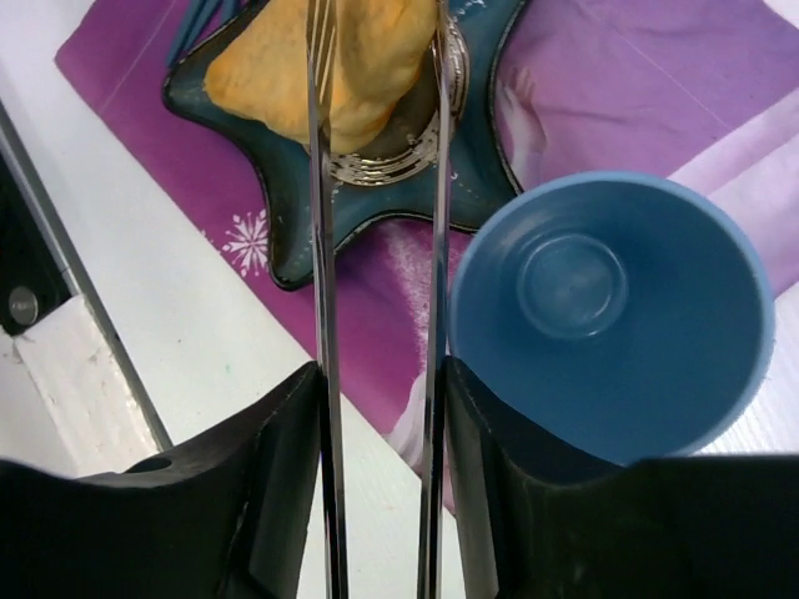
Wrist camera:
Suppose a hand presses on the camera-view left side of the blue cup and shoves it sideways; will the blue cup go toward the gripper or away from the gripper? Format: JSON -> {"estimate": "away from the gripper"}
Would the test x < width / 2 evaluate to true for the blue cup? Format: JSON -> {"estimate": "no"}
